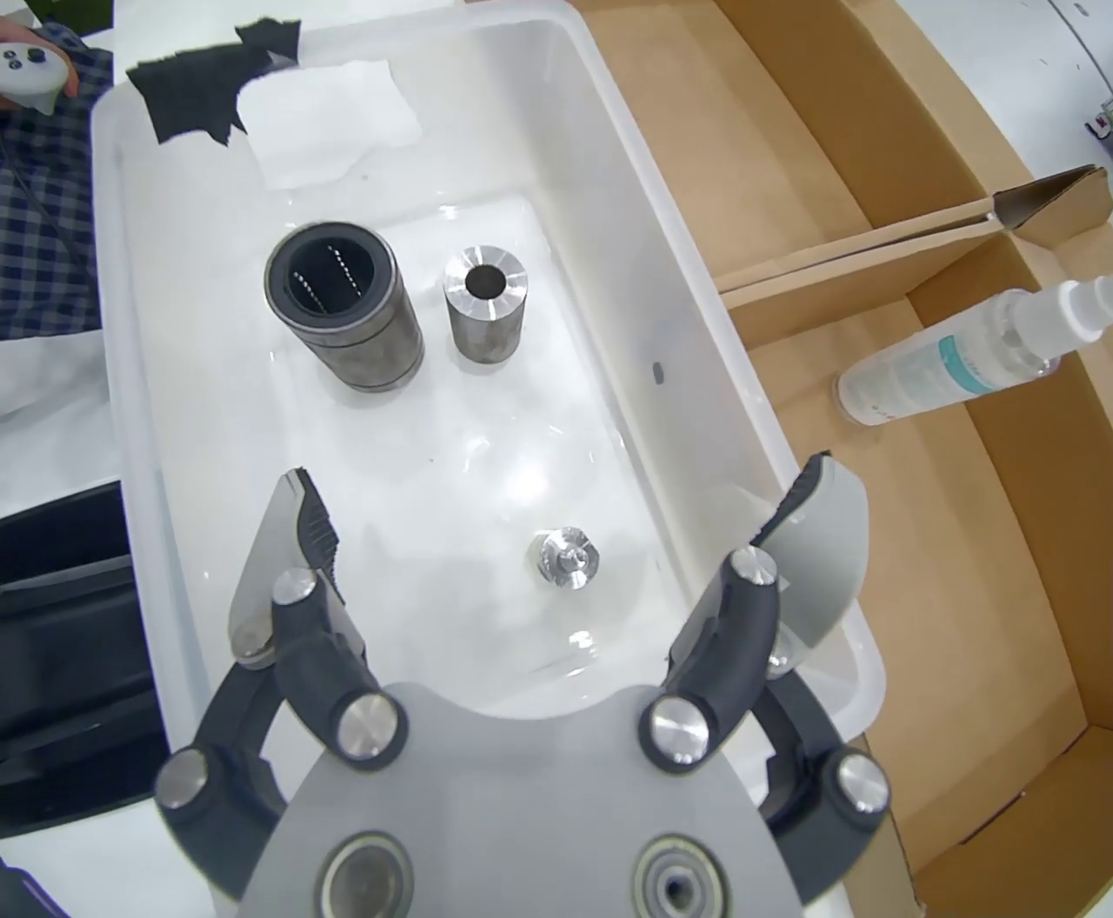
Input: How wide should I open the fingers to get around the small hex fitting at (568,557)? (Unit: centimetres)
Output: 2.9 centimetres
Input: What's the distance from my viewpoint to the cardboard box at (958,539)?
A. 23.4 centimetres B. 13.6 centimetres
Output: A
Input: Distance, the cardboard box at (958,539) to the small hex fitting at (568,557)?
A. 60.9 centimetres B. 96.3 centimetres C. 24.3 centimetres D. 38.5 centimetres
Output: C
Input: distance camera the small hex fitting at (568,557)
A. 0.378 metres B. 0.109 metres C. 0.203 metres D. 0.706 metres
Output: C
